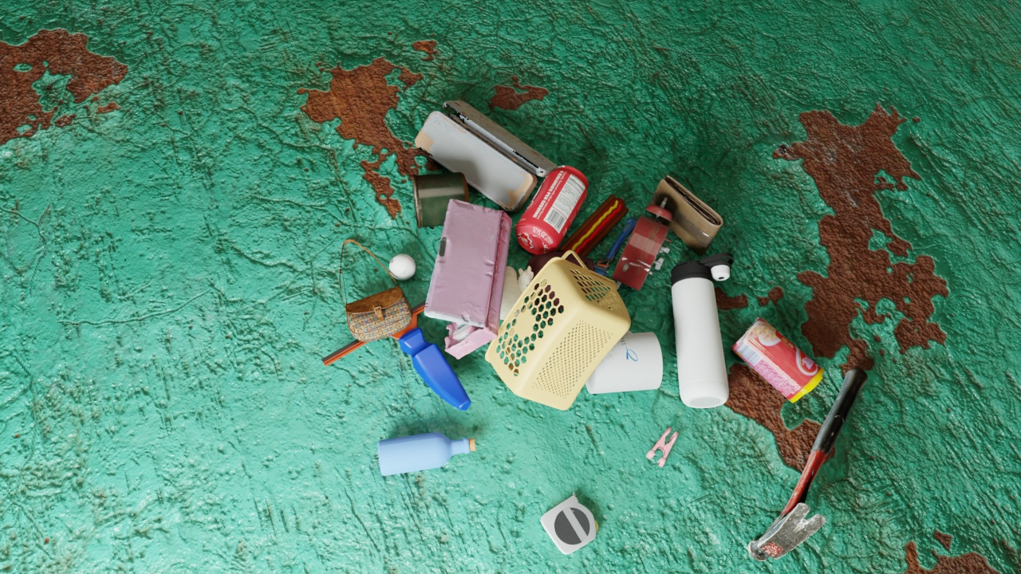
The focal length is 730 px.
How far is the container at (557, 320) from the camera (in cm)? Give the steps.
Edge pixels: (601, 275), (512, 392)
Actual size across the line of sight ≈ 20.5 cm
Apparent size = √((601 - 512)² + (392 - 275)²) = 147 px
Depth = focal length · actual size / apparent size = 730 · 20.5 / 147 = 101.8 cm
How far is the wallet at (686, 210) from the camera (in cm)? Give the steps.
Edge pixels: (654, 192), (713, 238)
Actual size across the line of sight ≈ 12.0 cm
Apparent size = √((713 - 654)² + (238 - 192)²) = 75 px
Depth = focal length · actual size / apparent size = 730 · 12.0 / 75 = 116.8 cm
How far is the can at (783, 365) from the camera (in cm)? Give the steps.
Edge pixels: (744, 332), (812, 390)
Actual size across the line of sight ≈ 13.2 cm
Apparent size = √((812 - 744)² + (390 - 332)²) = 89 px
Depth = focal length · actual size / apparent size = 730 · 13.2 / 89 = 108.3 cm
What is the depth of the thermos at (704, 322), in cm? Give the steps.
Edge pixels: (702, 258), (701, 408)
Actual size across the line of sight ≈ 22.5 cm
Apparent size = √((702 - 701)² + (408 - 258)²) = 150 px
Depth = focal length · actual size / apparent size = 730 · 22.5 / 150 = 109.5 cm
